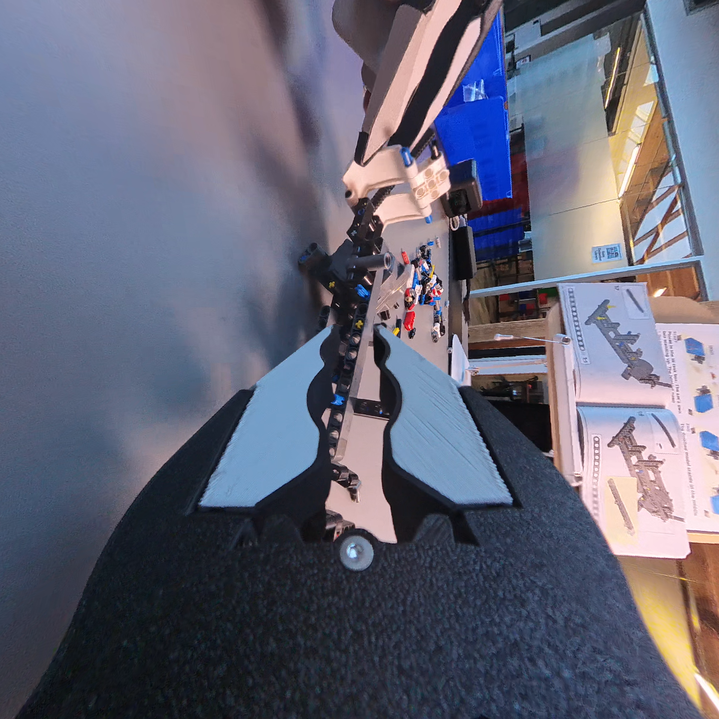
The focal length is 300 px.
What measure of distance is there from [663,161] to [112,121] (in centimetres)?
569.1

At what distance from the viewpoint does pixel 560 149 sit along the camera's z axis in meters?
4.120

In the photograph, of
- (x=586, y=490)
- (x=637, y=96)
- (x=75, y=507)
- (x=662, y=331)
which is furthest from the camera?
(x=637, y=96)

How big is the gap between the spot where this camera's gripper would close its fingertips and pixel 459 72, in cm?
18.5

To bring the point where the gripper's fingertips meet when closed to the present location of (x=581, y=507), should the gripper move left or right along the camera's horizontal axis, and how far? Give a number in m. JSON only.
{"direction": "right", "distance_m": 0.046}

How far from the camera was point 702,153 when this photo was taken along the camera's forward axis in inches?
128.56

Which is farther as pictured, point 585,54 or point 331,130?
point 585,54

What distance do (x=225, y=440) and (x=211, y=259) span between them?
88 millimetres

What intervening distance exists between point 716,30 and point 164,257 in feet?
21.513

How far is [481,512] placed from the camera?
0.062m

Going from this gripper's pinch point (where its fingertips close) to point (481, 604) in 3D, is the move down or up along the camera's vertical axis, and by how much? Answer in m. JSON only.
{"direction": "down", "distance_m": 0.052}

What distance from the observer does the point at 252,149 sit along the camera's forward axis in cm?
15.4

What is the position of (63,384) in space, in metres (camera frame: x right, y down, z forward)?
(-0.085, 0.007, 0.086)

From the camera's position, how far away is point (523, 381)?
163.24 inches

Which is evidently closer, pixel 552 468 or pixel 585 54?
pixel 552 468

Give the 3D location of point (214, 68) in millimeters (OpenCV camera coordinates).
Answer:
(-65, -131, 136)

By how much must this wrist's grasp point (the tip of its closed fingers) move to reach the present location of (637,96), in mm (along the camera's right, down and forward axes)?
(3616, -3411, 3776)

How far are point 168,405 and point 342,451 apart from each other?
0.242 feet

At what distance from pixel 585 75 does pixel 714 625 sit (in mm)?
6759

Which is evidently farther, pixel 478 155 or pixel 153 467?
pixel 478 155

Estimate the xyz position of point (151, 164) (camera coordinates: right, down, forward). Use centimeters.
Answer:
(-7.6, -7.1, 11.0)

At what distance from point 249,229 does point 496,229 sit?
208.26 inches

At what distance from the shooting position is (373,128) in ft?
0.543

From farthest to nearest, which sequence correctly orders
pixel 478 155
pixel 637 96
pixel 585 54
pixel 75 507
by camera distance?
pixel 585 54 > pixel 637 96 > pixel 478 155 > pixel 75 507

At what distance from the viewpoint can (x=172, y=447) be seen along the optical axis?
0.366 ft

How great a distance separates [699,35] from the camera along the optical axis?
11.715 feet

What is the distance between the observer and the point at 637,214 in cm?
368.6
